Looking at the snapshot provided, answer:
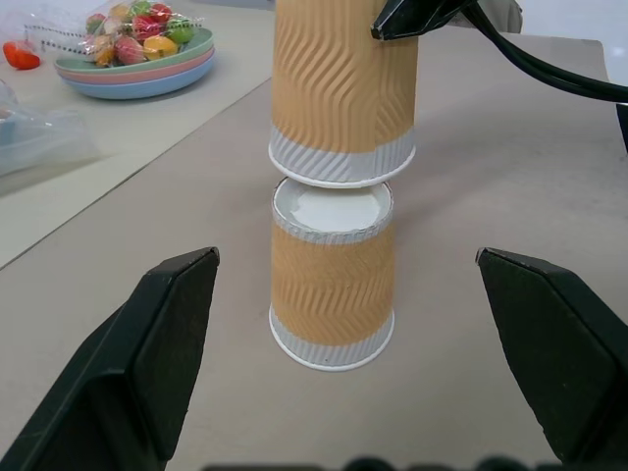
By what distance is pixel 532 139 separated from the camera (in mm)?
366

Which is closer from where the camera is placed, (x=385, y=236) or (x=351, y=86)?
(x=351, y=86)

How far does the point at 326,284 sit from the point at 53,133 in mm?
294

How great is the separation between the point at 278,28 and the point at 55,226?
24.2cm

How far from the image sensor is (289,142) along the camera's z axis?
15.6cm

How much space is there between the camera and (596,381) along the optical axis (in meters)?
0.062

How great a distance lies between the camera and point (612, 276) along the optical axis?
23.6cm

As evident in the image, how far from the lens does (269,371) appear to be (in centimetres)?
19.5

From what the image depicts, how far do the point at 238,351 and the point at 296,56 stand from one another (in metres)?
0.145

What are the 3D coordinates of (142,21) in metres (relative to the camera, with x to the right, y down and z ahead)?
(-0.204, -0.259, 0.458)

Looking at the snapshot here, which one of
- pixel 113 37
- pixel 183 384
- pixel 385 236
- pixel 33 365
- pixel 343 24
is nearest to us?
pixel 183 384

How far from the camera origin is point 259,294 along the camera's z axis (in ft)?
0.761

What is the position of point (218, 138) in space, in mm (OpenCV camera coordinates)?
(-94, -97, 381)

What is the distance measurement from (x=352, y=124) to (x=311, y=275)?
63 mm

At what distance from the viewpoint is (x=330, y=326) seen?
178mm

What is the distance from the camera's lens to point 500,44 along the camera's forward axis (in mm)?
235

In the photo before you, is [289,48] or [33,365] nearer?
[289,48]

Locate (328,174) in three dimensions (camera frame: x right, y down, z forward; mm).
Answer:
(6, -25, 154)

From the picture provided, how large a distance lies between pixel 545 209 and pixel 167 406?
299mm

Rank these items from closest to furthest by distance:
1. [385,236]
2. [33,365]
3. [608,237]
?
[385,236] < [33,365] < [608,237]

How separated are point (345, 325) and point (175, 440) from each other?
4.45 inches

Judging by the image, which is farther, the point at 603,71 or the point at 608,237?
the point at 603,71

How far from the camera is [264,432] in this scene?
0.172 meters
